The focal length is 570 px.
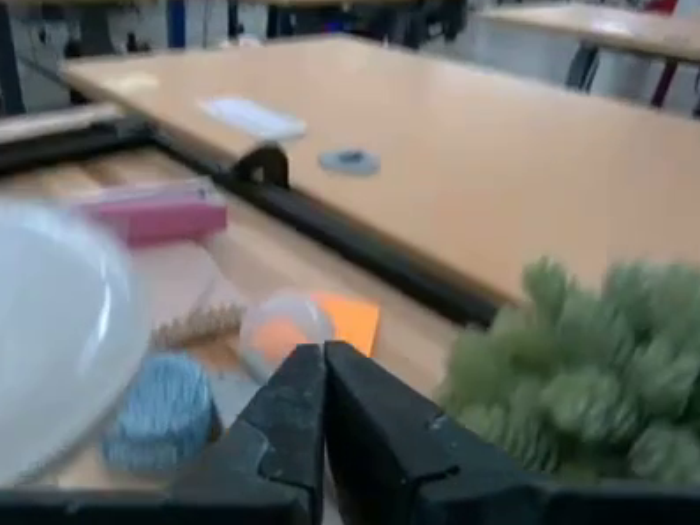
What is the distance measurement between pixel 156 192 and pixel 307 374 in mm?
410

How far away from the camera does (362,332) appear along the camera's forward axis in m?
0.38

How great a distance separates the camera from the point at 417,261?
1.495 feet

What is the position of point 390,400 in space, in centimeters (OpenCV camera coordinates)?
(0.5, 1.9, 8.0)

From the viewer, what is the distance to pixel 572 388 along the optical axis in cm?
18.1

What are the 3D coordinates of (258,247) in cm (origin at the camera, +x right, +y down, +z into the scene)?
(-7.8, -1.3, 47.6)

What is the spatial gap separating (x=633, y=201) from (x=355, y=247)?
1.218 feet

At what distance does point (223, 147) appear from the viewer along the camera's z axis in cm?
68.2

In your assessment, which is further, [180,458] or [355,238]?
[355,238]

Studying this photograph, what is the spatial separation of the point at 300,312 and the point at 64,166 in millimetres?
399

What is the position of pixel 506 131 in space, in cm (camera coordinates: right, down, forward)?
(22.0, -18.7, 86.4)

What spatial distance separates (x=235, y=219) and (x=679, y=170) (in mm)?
584

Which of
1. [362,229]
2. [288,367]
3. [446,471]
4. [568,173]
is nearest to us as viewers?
[446,471]

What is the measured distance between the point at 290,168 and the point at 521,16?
2167 millimetres

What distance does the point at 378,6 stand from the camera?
2860mm

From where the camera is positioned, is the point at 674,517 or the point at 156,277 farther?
the point at 156,277

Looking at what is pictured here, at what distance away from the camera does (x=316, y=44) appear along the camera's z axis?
1.35 m

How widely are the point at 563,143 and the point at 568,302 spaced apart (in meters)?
0.69

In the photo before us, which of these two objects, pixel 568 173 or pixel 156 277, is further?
pixel 568 173

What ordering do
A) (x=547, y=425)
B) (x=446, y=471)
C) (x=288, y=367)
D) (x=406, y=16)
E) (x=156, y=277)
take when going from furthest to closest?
(x=406, y=16), (x=156, y=277), (x=547, y=425), (x=288, y=367), (x=446, y=471)

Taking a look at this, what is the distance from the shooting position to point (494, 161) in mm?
748

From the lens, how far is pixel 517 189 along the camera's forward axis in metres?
0.67

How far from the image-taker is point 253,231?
1.638ft
